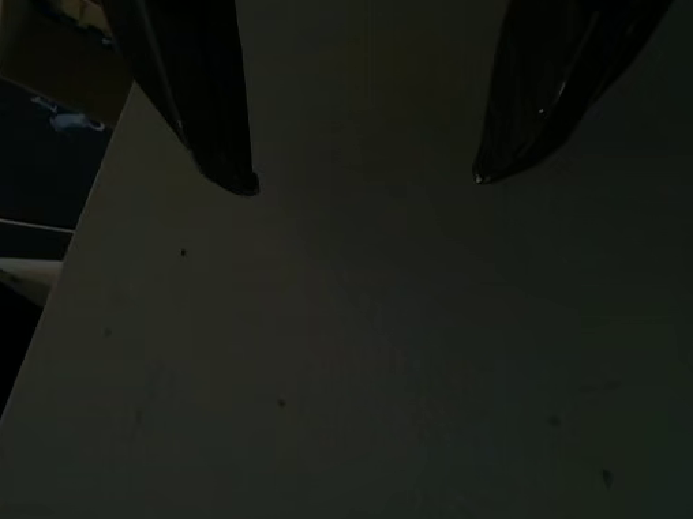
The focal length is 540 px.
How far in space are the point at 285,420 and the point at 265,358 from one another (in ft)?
0.050

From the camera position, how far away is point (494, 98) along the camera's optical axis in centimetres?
10.3

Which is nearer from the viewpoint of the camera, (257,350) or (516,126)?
(516,126)

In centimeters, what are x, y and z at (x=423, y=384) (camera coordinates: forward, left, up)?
(12.1, -1.7, -2.8)

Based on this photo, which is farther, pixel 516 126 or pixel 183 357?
pixel 183 357

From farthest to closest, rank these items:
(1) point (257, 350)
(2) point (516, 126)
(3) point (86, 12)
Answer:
(3) point (86, 12) > (1) point (257, 350) > (2) point (516, 126)

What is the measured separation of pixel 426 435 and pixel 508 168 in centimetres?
5.8

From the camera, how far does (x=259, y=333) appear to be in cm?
13.1

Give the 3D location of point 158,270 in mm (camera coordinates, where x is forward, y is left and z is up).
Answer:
(143, 50, -3)

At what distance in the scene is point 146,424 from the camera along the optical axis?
0.416 ft

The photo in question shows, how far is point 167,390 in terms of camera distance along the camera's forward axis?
12.9 cm

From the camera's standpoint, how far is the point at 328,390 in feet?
0.404

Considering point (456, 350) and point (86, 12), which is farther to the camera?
point (86, 12)

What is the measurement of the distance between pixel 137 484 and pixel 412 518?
0.205 ft

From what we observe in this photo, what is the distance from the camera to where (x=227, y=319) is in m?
0.134

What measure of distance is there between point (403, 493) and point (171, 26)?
0.316 ft

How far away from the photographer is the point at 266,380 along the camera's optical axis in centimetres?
12.6

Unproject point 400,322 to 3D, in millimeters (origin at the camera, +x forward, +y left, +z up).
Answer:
(127, -12, -15)

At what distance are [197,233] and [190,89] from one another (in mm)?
73

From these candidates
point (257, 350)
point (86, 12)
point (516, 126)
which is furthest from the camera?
point (86, 12)

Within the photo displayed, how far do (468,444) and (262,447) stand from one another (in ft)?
0.147

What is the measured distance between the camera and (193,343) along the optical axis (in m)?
0.133

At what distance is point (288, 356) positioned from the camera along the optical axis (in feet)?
0.418
